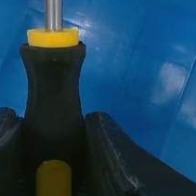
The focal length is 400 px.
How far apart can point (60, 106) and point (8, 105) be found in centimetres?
16.6

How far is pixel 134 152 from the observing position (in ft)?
0.324

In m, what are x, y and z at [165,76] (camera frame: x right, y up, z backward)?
(0.046, 0.015, -0.285)

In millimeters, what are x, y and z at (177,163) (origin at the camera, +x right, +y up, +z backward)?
(50, -40, -264)

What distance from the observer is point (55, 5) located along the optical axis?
12.5 cm

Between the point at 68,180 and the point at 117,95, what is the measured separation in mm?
163

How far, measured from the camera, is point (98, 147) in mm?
104

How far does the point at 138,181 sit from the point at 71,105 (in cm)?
4.6

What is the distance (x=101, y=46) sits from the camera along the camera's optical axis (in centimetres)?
28.0

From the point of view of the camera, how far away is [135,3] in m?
0.279

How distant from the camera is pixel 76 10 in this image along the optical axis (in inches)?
10.91

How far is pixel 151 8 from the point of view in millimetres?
280

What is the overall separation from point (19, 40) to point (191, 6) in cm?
11.8

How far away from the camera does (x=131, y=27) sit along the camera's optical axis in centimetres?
28.1

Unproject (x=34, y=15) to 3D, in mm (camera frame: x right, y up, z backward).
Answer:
(-45, 58, -278)

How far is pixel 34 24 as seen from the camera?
0.279 meters
